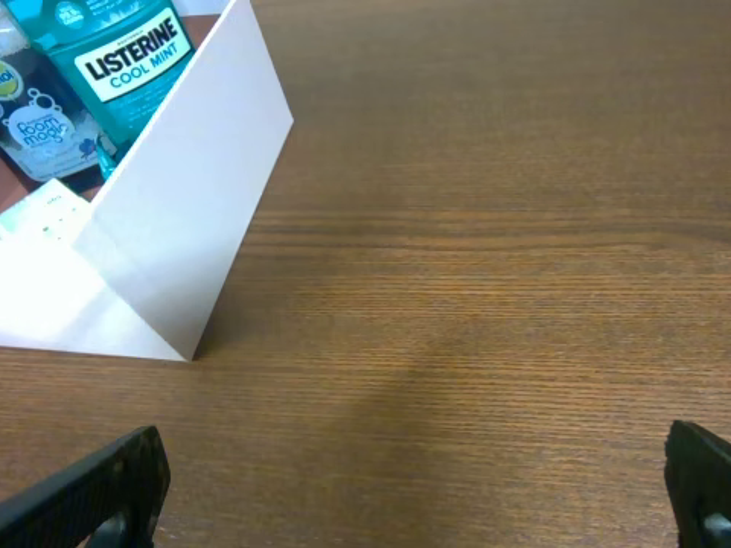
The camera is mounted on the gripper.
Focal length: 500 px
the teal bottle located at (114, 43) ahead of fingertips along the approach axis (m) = 0.197
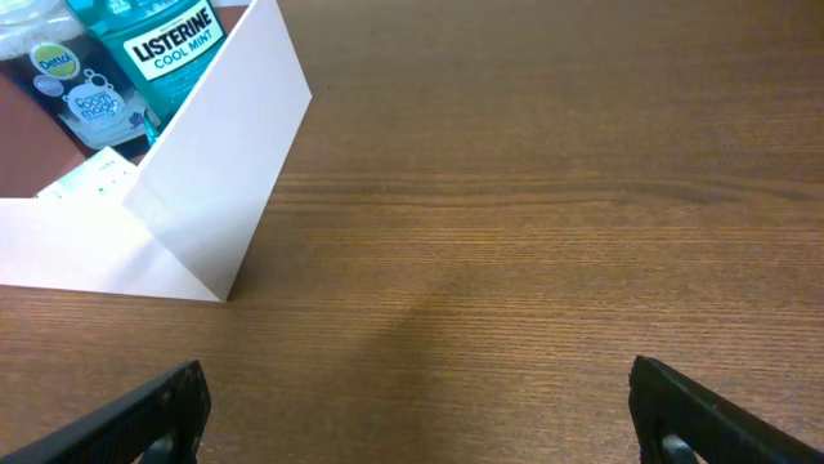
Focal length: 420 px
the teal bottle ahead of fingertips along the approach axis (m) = 0.197
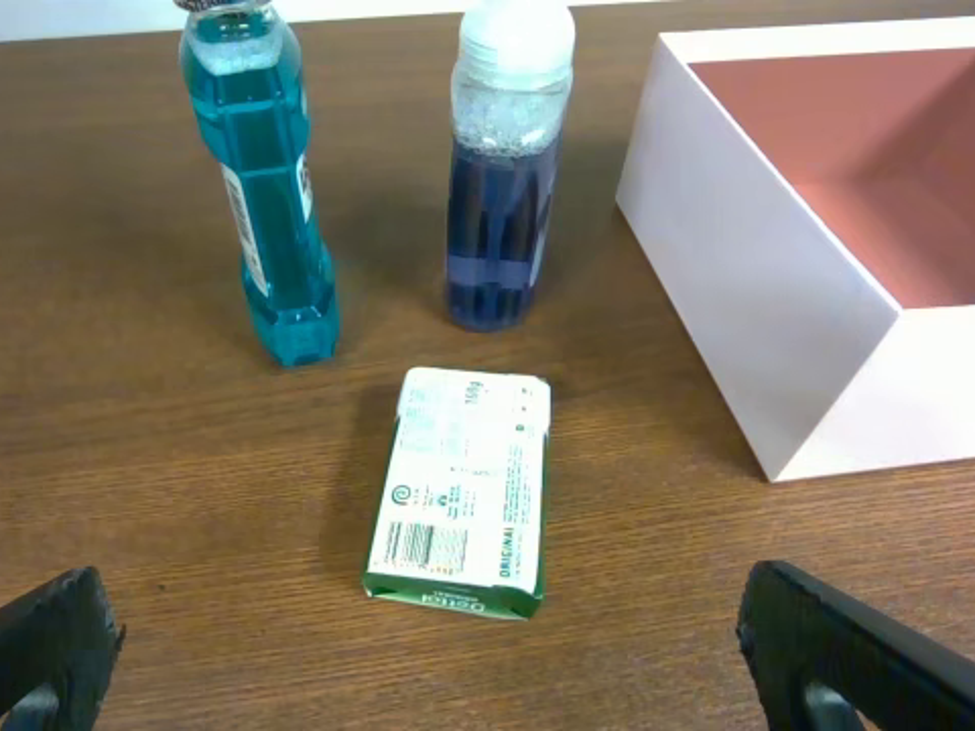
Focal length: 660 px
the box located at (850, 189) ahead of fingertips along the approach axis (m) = 0.321
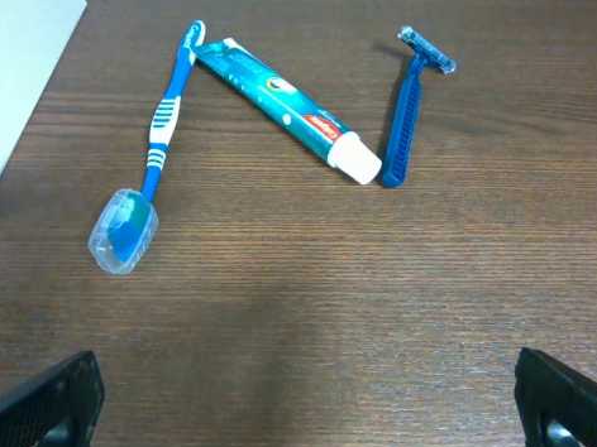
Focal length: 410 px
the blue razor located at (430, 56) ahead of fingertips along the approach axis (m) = 0.219
